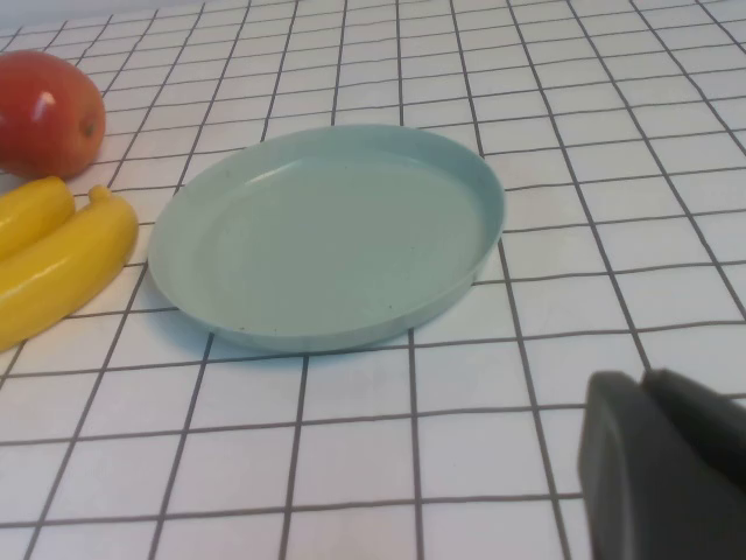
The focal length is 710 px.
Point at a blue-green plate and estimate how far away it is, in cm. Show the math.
Pixel: (328, 233)
Opposite edges: (148, 248), (501, 230)
Size in the image = sqrt((501 - 148)^2 + (248 - 230)^2) = 353 px
Real size: about 18.6 cm
Depth = focal length * real size / size in the image = 710 * 18.6 / 353 = 37.4 cm
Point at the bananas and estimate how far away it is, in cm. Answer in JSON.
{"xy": [58, 268], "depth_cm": 35.9}
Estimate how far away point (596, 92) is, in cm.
47.9
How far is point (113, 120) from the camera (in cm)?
54.3
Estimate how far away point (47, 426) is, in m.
0.316
